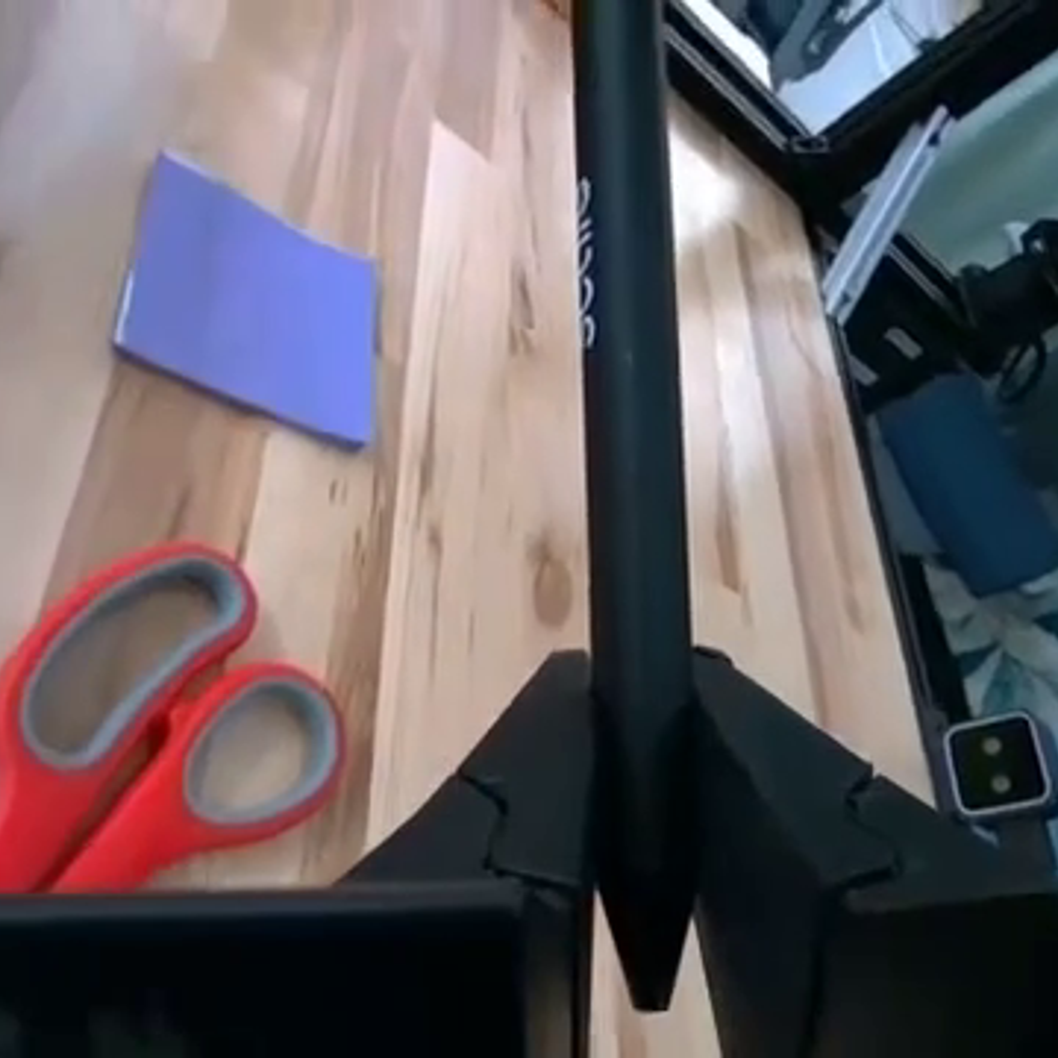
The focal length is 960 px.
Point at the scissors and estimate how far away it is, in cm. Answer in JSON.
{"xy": [51, 783], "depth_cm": 18.4}
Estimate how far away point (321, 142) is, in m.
0.337
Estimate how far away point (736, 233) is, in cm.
57.7
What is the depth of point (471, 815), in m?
0.067
